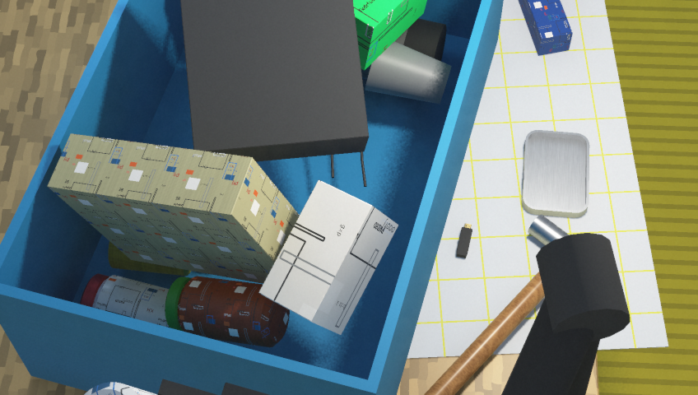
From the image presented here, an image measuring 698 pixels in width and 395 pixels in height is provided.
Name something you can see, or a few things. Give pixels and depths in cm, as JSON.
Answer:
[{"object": "box", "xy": [328, 257], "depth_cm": 123.9}, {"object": "plug", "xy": [464, 241], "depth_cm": 149.0}]

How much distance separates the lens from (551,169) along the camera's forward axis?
5.069ft

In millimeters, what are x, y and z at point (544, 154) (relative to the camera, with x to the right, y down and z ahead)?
(240, -53, 1556)

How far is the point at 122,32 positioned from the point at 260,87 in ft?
0.645

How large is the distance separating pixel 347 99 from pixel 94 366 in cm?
38.7

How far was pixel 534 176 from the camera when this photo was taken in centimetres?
154.0

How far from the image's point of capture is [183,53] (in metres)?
1.641

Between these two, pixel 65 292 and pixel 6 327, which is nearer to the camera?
pixel 6 327

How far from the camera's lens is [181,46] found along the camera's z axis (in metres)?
1.634

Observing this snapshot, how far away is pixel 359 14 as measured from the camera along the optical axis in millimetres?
1413

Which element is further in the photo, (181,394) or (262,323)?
(262,323)

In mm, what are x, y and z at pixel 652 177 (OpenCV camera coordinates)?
(629, -42, 2625)

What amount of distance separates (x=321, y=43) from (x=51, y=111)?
0.440m

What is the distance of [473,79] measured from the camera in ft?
4.644

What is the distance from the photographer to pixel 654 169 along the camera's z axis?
263.5 cm

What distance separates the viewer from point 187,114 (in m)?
1.593

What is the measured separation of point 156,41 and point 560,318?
2.728ft

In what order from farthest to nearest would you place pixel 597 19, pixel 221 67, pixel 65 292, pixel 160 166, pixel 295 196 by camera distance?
pixel 597 19, pixel 295 196, pixel 65 292, pixel 221 67, pixel 160 166
